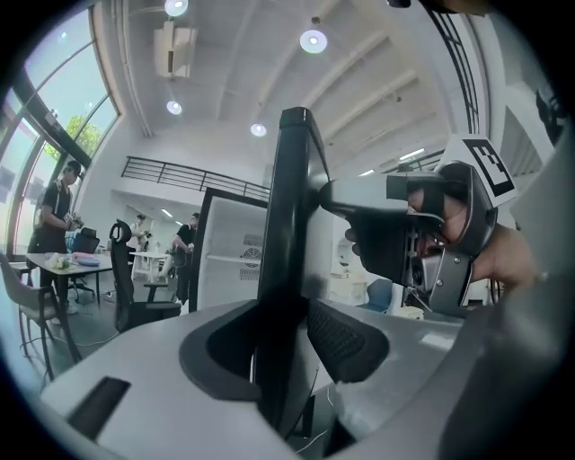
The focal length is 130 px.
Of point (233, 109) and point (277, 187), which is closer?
point (277, 187)

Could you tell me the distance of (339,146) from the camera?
504.2 cm

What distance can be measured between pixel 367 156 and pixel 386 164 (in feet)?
3.263

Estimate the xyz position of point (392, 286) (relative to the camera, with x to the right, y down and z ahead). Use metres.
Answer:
(1.506, 0.793, 1.581)

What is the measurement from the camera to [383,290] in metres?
1.687

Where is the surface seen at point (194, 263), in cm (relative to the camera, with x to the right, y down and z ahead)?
(-23.5, 8.3, 30.1)

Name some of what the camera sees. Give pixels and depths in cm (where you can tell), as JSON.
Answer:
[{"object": "black-framed white panel", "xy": [232, 261]}, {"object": "black fridge door", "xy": [292, 225], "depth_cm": 10.2}]

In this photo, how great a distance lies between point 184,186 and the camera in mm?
3739

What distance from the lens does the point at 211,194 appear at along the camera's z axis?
0.324m

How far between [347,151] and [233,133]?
479.4 cm

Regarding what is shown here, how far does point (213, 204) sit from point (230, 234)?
0.207 meters

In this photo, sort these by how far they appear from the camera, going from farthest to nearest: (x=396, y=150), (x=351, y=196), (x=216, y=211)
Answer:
(x=396, y=150), (x=216, y=211), (x=351, y=196)

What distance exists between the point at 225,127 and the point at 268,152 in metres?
2.003

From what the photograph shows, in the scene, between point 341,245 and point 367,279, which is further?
point 341,245

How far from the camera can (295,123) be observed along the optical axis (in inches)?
4.33

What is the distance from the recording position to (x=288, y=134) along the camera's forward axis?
110mm

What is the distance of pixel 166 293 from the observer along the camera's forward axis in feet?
8.479

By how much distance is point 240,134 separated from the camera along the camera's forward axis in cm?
452.0
